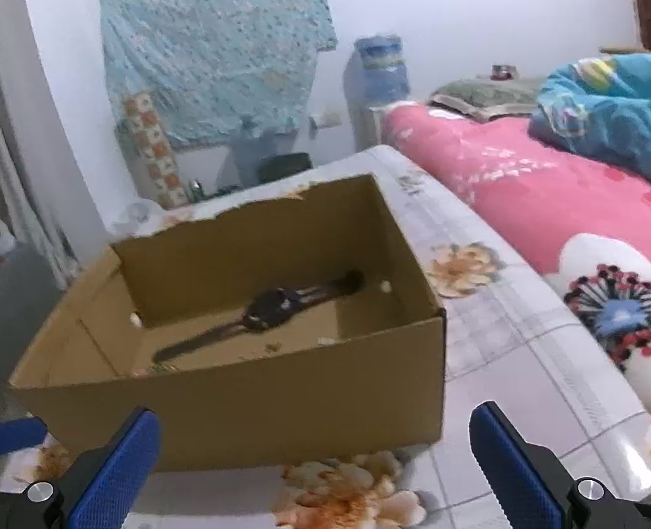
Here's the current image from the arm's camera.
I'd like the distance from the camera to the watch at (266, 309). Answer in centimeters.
That's 37 centimeters.
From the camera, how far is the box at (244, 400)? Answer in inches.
It's roughly 8 inches from the lens.
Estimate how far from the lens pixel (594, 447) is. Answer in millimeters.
Roughly 173 millimeters from the viewpoint.
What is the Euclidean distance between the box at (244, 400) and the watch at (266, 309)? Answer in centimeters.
My estimate is 18 centimeters.
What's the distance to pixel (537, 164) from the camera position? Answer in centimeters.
That's 51 centimeters.
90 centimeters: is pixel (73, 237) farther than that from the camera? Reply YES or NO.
YES.
